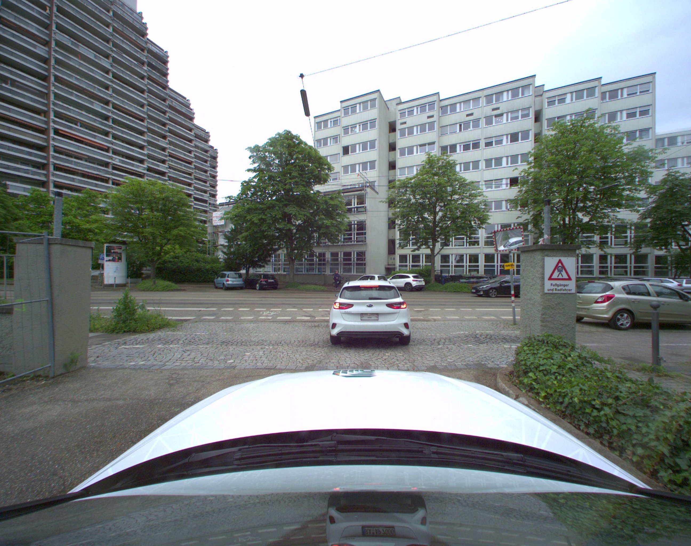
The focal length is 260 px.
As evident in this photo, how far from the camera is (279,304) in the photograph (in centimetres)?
1268

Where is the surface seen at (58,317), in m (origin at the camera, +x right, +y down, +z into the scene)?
(-4.15, 0.64, 3.68)

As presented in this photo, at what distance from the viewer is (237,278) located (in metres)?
22.3

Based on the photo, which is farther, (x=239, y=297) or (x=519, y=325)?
(x=239, y=297)

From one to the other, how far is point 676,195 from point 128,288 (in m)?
40.8

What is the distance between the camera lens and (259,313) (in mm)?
10373

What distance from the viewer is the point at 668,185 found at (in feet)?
78.4

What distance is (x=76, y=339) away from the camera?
3910 mm

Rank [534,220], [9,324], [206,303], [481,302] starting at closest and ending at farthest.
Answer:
[9,324], [206,303], [481,302], [534,220]

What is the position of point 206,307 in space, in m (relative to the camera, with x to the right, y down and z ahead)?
(-6.56, 1.64, 11.82)

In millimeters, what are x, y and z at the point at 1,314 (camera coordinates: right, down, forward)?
(-5010, 605, 3719)

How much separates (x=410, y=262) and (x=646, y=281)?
28104mm

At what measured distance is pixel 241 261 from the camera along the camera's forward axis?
27.5m

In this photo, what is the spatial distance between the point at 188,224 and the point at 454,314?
24750 mm

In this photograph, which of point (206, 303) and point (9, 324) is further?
point (206, 303)

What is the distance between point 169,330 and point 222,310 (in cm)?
376

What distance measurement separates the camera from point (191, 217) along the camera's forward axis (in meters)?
25.7

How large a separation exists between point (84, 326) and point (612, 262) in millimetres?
46938

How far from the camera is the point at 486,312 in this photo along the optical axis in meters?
10.6

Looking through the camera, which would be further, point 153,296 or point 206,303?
point 153,296

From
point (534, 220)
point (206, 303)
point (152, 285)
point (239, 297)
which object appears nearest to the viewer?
point (206, 303)

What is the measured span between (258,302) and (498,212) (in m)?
32.1

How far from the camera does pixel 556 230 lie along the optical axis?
26.2 metres
